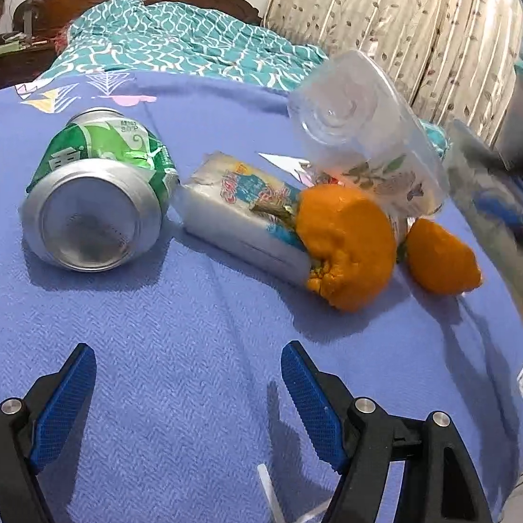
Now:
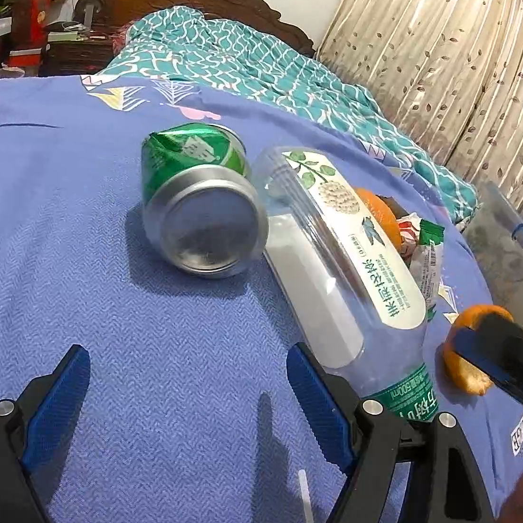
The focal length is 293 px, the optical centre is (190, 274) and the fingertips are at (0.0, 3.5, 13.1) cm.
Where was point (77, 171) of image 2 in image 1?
[5, 185]
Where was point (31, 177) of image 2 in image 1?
out of view
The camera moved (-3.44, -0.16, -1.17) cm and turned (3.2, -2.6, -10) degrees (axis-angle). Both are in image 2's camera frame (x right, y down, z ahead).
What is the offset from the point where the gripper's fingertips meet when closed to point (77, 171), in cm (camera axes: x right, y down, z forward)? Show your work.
In image 1: (5, 185)
Lens distortion: too large to triangulate
Depth: about 20.8 cm
Right of the camera: about -8.9 cm
Down from the camera: about -8.1 cm
Offset = (right, down, depth) - fingertips = (-8.9, -8.1, 20.8) - (0.0, 3.5, 13.1) = (-8.9, -11.6, 7.7) cm
Would the fingertips close on that exact spot? no
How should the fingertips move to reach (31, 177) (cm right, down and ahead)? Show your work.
In image 1: out of view, so can't triangulate
Depth: about 19.1 cm
Right of the camera: about -12.2 cm
Down from the camera: about -7.4 cm
Offset = (right, down, depth) - fingertips = (-12.2, -7.4, 19.1) - (0.0, 3.5, 13.1) = (-12.2, -10.9, 6.0) cm
Would the fingertips close on that exact spot? no
